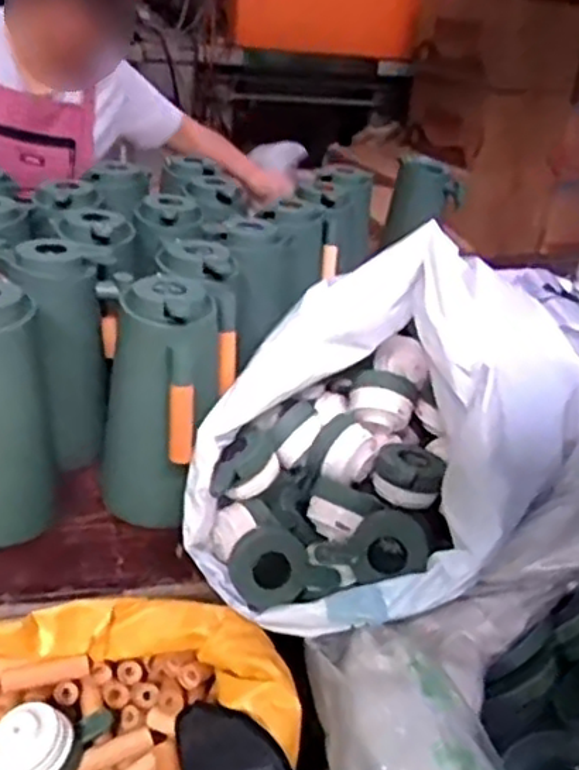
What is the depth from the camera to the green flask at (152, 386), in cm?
85.5
